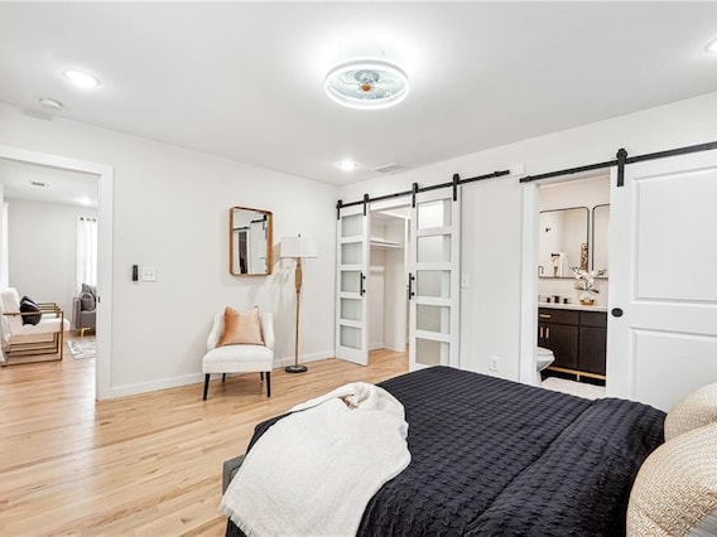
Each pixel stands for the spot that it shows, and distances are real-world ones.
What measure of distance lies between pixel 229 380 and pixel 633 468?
12.3ft

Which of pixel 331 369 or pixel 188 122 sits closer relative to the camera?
pixel 188 122

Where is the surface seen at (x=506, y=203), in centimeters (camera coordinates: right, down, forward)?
(141, -62, 366)

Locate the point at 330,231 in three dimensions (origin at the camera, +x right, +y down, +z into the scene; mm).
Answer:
(-398, -519, 5314)

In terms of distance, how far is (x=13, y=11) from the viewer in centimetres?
187

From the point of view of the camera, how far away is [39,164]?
10.1 feet

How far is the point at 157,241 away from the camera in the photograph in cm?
375

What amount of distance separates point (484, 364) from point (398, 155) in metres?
2.32

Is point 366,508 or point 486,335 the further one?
point 486,335

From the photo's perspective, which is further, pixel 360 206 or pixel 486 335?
pixel 360 206

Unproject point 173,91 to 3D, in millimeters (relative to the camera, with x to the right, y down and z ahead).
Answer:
(-1289, -1236, 2651)

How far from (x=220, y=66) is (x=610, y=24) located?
2130 mm

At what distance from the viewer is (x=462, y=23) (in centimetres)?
191

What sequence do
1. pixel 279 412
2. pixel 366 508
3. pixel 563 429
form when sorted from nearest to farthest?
pixel 366 508
pixel 563 429
pixel 279 412

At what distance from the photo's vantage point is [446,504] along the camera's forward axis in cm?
107

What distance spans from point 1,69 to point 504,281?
4103 mm

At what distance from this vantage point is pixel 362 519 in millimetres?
1121

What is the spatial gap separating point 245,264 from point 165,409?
1741 mm

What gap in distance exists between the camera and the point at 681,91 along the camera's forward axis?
2.58 metres

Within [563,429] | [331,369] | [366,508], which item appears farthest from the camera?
[331,369]

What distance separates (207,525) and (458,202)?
3.41 m

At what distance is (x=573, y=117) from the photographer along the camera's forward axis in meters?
3.02

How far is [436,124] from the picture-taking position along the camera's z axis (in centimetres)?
318
